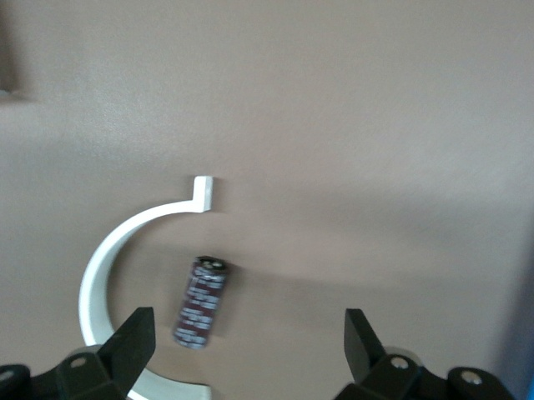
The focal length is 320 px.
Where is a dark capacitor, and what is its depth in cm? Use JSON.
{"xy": [201, 302], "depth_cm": 22.8}
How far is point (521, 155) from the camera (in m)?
0.24
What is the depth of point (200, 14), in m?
0.23
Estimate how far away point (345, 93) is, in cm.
23.8
